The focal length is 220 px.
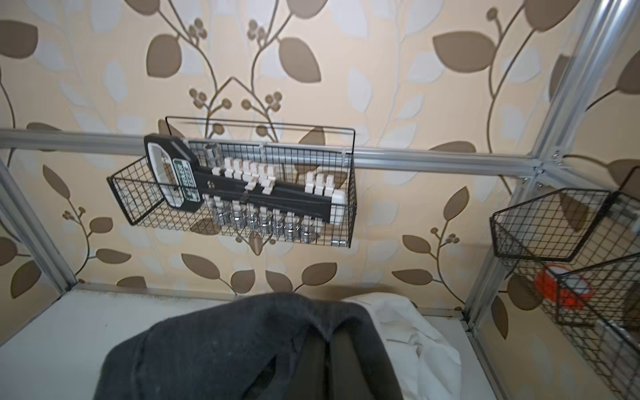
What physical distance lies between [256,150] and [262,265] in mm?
303

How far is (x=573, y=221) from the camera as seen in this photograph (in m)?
0.38

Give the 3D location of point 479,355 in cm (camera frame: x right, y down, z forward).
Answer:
(37.1, 35.8, 53.2)

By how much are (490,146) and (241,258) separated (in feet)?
1.99

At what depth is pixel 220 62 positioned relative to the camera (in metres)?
0.39

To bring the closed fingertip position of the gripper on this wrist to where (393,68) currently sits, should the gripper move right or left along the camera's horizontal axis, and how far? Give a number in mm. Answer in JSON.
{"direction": "right", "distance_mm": 121}

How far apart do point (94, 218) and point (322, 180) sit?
60.8cm

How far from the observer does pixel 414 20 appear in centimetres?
35.3

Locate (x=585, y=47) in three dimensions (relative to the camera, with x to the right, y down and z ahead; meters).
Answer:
(0.404, -0.213, 0.345)

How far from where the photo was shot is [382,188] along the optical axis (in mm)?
489

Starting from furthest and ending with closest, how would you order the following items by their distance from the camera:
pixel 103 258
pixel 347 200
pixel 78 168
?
pixel 103 258 → pixel 78 168 → pixel 347 200

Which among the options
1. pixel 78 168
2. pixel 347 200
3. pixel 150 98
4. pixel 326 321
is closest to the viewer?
pixel 326 321

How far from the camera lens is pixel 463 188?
478 mm

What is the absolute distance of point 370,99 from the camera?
40.7cm

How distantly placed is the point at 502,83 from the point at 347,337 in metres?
0.49

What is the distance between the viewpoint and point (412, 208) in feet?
1.66

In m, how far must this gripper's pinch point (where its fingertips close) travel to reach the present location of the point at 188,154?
0.34

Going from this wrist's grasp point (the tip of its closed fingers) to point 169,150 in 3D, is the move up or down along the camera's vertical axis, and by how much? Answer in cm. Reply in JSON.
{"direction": "up", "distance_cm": 11.3}

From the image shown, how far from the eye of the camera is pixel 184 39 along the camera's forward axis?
1.251 feet

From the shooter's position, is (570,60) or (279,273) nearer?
(570,60)

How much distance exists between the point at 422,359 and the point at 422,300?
244 mm

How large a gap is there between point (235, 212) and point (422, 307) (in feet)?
1.86

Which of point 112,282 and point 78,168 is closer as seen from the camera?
point 78,168

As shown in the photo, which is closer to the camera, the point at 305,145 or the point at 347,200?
the point at 347,200

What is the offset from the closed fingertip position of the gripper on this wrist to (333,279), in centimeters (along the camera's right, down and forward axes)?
(3.0, 16.5, 51.8)

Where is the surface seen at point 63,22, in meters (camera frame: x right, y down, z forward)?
(-0.444, -0.275, 0.383)

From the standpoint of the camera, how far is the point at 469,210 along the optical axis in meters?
0.50
